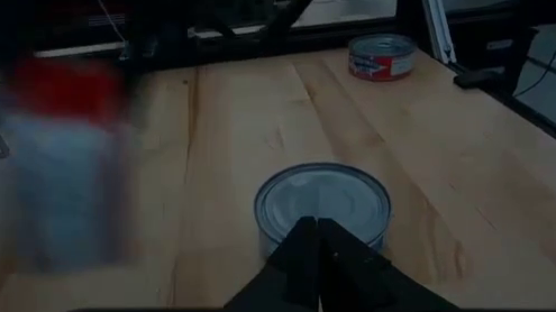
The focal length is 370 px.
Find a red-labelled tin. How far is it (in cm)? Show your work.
Pixel: (380, 52)
Edges: (349, 57), (411, 57)
Apparent span = 411 - 349 = 62 px
Physical span ≈ 7.6 cm
Depth = focal length * physical span / apparent span = 370 * 7.6 / 62 = 45.4 cm
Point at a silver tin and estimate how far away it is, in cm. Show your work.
Pixel: (325, 189)
Edges: (254, 210), (390, 205)
Apparent span = sqrt((390 - 254)^2 + (210 - 205)^2) = 136 px
Physical span ≈ 8.5 cm
Depth = focal length * physical span / apparent span = 370 * 8.5 / 136 = 23.1 cm
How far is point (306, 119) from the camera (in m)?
0.392
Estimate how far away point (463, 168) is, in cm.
30.6
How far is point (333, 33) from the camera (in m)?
0.579
